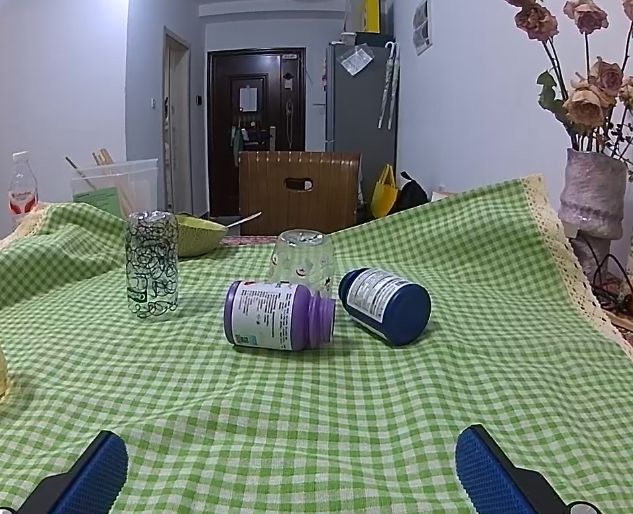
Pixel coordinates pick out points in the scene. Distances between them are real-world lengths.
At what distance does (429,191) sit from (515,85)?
1.13 metres

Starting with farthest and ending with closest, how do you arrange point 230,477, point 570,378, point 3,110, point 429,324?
point 3,110 → point 429,324 → point 570,378 → point 230,477

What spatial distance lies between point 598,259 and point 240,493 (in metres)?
0.70

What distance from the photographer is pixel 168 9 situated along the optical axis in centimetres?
316.4

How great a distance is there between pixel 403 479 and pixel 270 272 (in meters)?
0.26

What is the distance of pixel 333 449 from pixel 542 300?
0.42m

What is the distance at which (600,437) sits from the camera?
246mm

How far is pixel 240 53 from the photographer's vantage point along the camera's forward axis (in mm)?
4514

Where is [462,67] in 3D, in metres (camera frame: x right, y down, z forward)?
(0.657, -0.869, 1.624)

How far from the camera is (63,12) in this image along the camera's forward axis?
2252mm

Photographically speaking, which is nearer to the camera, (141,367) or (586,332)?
(141,367)

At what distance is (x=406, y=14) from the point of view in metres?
2.56

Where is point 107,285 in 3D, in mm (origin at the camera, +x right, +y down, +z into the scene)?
(-304, 34, 542)

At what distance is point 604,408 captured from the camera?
0.920 ft

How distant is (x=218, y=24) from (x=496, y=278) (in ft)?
16.44

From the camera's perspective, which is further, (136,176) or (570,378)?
(136,176)

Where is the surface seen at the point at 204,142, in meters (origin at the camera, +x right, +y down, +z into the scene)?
(-1.334, -1.429, 4.721)

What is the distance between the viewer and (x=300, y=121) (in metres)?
4.79

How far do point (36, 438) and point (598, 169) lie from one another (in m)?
0.83

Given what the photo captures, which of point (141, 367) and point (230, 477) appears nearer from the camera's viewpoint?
point (230, 477)

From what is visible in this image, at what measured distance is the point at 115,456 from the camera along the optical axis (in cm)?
9.3

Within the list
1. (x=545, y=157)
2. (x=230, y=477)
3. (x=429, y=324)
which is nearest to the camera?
(x=230, y=477)

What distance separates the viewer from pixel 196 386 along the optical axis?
317mm
